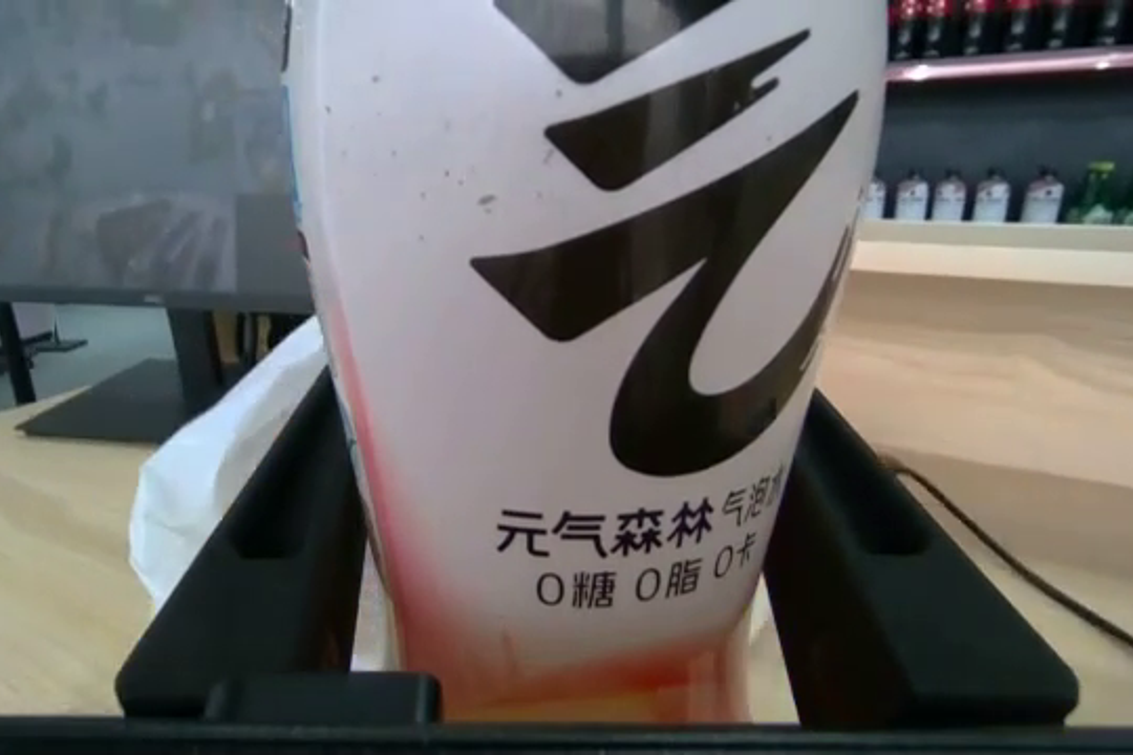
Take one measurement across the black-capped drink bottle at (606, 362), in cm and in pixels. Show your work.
True size ≈ 5.6 cm
Endpoints: (330, 362), (819, 362)
Size in the image = 819 - 330 = 489 px
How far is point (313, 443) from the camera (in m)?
0.10
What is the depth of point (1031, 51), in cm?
150.2
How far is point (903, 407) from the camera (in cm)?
54.7
